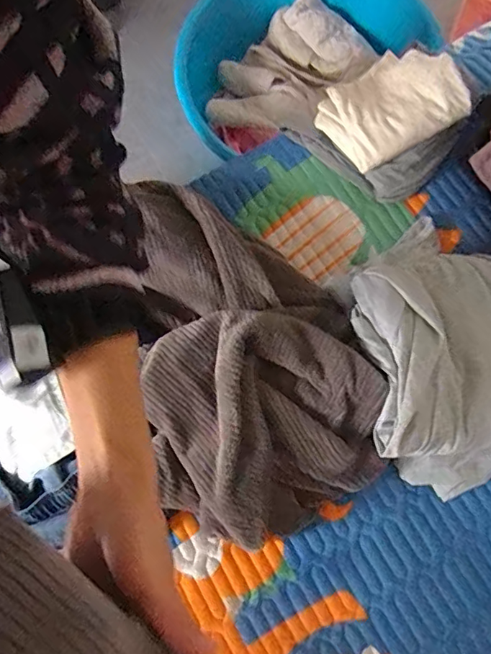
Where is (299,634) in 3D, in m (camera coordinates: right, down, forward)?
(0.058, 0.327, 0.538)

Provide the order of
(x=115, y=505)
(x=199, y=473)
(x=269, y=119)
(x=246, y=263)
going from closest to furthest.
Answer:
(x=115, y=505) < (x=199, y=473) < (x=246, y=263) < (x=269, y=119)

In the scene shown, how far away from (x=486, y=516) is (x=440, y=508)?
52 mm

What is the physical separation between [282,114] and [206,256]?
2.400 feet

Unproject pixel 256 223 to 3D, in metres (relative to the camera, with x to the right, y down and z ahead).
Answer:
(0.015, -0.139, 0.675)

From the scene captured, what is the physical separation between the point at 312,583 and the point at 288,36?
3.945 ft

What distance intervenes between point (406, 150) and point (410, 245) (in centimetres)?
12.1

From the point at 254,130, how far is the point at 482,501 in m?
0.939

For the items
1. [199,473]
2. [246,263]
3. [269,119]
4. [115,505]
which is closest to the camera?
[115,505]

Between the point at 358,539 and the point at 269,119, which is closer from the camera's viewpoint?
the point at 358,539

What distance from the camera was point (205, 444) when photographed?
0.521 m

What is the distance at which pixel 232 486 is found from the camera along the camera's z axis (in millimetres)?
500

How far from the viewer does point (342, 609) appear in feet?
1.783

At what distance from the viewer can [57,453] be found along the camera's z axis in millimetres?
534

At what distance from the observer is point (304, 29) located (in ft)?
3.976

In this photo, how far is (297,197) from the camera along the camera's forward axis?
0.675 m

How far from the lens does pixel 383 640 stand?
0.535 m

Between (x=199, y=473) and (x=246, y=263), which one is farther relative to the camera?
(x=246, y=263)

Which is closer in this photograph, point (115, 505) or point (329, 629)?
point (115, 505)

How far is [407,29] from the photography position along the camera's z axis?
1112mm

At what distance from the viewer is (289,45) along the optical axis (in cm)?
123.0

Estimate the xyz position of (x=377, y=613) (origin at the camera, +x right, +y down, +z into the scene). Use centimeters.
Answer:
(14.2, 30.7, 54.1)

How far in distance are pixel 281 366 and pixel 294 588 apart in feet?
0.814
